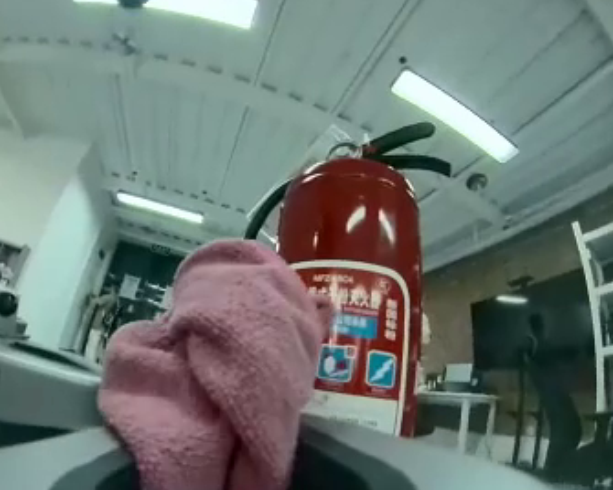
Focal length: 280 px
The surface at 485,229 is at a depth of three hundred fifty centimetres.
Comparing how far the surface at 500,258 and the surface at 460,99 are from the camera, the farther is the surface at 500,258.
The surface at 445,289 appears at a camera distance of three hundred eighty-six centimetres.
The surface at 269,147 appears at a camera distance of two hundred ninety-eight centimetres.
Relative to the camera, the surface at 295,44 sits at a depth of one hundred ninety-eight centimetres.
